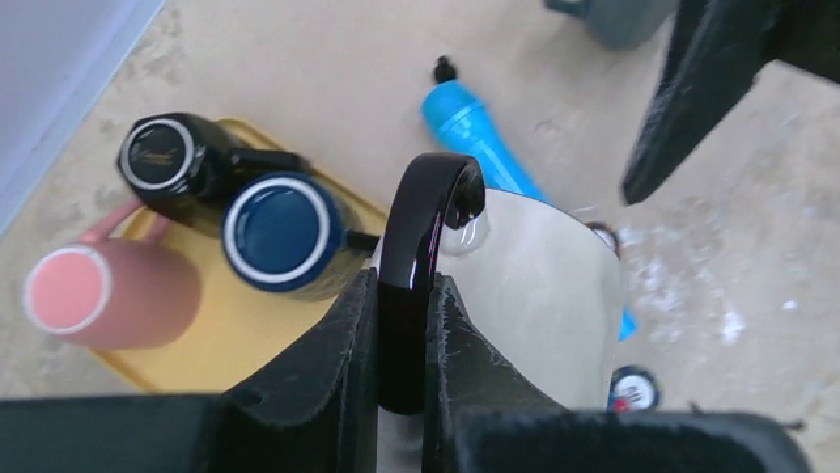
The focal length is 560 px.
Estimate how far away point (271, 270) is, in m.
0.367
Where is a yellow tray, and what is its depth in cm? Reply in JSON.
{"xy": [249, 324], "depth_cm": 44.5}
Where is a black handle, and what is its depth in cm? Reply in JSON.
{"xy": [441, 190], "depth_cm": 13.5}
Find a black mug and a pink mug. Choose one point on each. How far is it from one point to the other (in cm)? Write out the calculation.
Black mug: at (186, 164), depth: about 35.9 cm
Pink mug: at (114, 288), depth: about 35.8 cm
Offset across the image: about 9.2 cm
Depth offset = 35.9 - 35.8 = 0.1 cm
Total distance = sqrt(offset across the image^2 + depth offset^2) = sqrt(9.2^2 + 0.1^2) = 9.2 cm
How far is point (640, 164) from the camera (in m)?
0.179
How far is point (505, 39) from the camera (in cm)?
48.9
